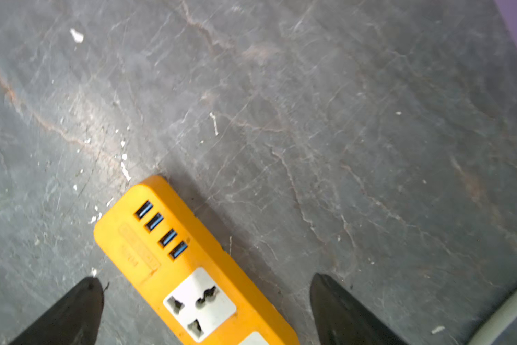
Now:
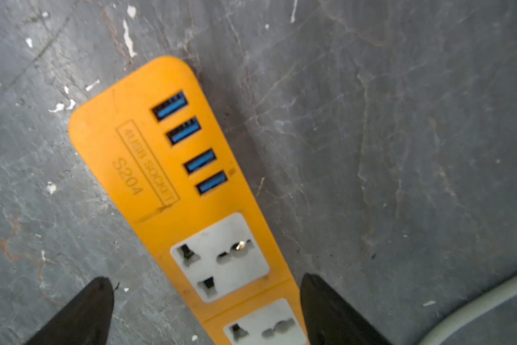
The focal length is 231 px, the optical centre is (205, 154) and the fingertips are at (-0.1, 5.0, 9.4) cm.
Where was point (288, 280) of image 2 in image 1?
[254, 314]
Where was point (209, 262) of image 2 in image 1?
[191, 308]
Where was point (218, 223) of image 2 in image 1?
[189, 277]
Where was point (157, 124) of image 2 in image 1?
[139, 221]
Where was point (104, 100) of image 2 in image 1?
[109, 215]
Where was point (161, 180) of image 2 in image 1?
[147, 254]
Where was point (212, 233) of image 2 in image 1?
[188, 285]
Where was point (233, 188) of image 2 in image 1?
[192, 251]
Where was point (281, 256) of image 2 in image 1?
[241, 296]
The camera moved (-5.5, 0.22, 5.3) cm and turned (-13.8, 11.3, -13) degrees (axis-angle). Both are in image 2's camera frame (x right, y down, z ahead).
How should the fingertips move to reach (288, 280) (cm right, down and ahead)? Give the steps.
Match in image 1: (254, 314)
Lens distortion: small
Without the rotation = (254, 314) rotated by (13.8, -11.3, 13) degrees = (178, 243)
Disparity in x = 178 - 288 = -110 px
Pixels from centre = 178 - 205 = -27 px
Depth = (focal length * move right - pixels from centre * move ahead) / disparity = (231 * (-5.5) - (-27) * 5.3) / (-110) = (-1270.5 - (-143.1)) / (-110) = -1127.4 / (-110) = 10.2 cm
Right of the camera ~ 3.7 cm
Down from the camera ~ 5.2 cm
From the fingertips = (right, down, depth) - fingertips = (3.7, 5.2, 10.2) - (-0.1, 5.0, 9.4) = (3.8, 0.2, 0.8) cm
Between the fingers? maybe
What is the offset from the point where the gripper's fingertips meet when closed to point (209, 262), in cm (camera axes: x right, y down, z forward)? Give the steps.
Match in image 1: (191, 308)
Lens distortion: small
Without the rotation = (191, 308) rotated by (13.8, -11.3, 13) degrees = (122, 231)
Disparity in x = 122 - 209 = -87 px
Pixels from centre = 122 - 205 = -83 px
Depth = (focal length * move right - pixels from centre * move ahead) / disparity = (231 * (-5.5) - (-83) * 5.3) / (-87) = (-1270.5 - (-439.9)) / (-87) = -830.6 / (-87) = 9.5 cm
Right of the camera ~ 0.2 cm
Down from the camera ~ 4.2 cm
From the fingertips = (right, down, depth) - fingertips = (0.2, 4.2, 9.5) - (-0.1, 5.0, 9.4) = (0.3, -0.8, 0.1) cm
Between the fingers? yes
